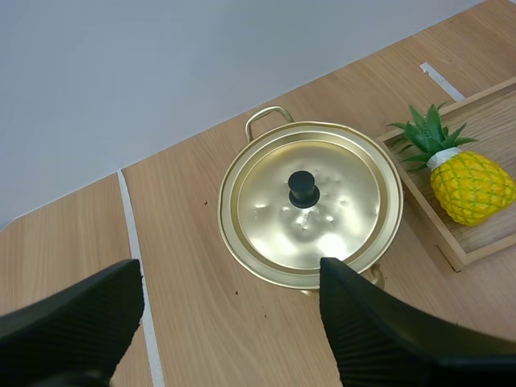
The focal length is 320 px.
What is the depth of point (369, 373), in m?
0.073
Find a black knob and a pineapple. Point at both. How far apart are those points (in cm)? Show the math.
Black knob: pixel (305, 193), depth ≈ 26.7 cm
Pineapple: pixel (472, 187), depth ≈ 27.1 cm
Difference across the image ≈ 14.6 cm
Depth difference = 27.1 − 26.7 = 0.4 cm
Distance = √(difference across the image² + depth difference²) = √(14.6² + 0.4²) = 14.6 cm
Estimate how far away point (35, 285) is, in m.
0.405
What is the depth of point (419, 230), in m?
0.326
